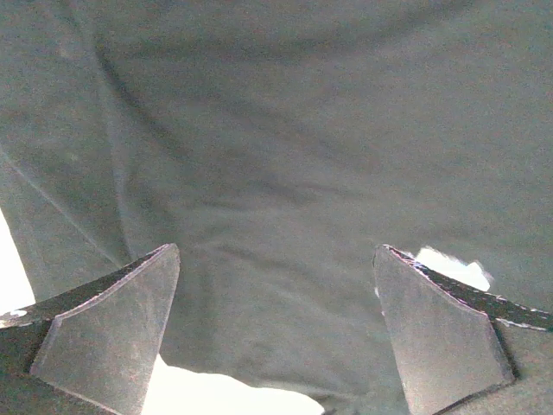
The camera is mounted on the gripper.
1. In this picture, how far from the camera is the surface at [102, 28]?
approx. 22.1 centimeters
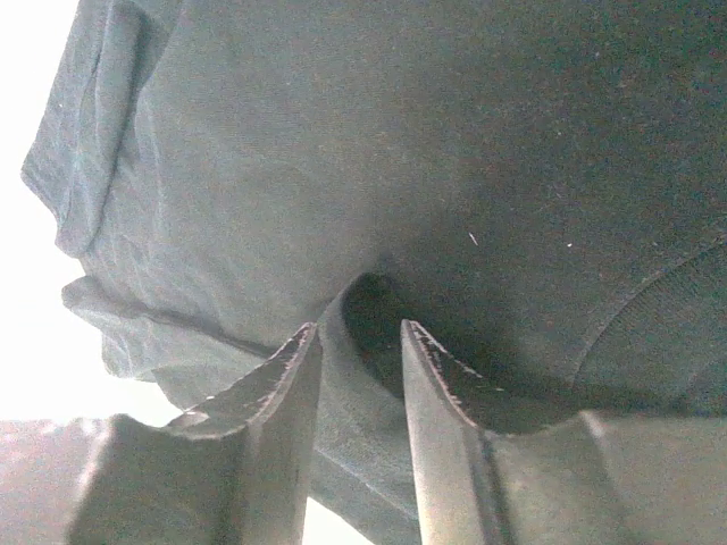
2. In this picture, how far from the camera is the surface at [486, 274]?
approx. 14.5 centimeters
